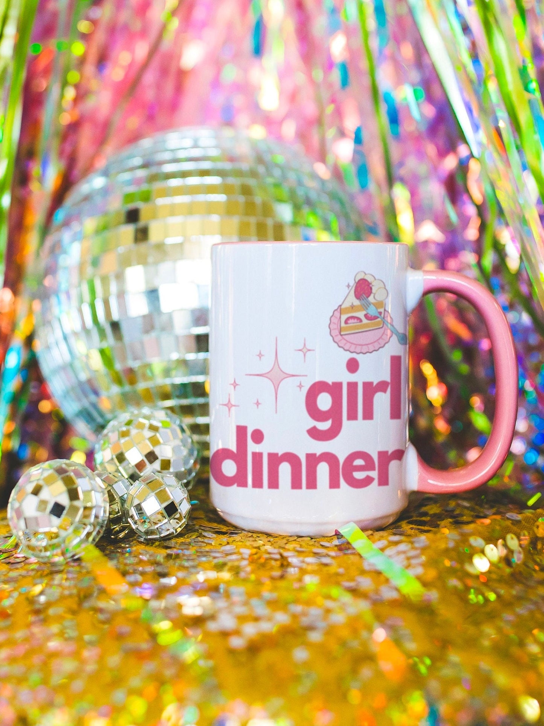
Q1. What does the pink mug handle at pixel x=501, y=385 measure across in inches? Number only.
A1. 2.0

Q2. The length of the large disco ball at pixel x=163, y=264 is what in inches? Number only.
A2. 6.3

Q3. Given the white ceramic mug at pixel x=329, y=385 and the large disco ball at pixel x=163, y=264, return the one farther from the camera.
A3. large disco ball

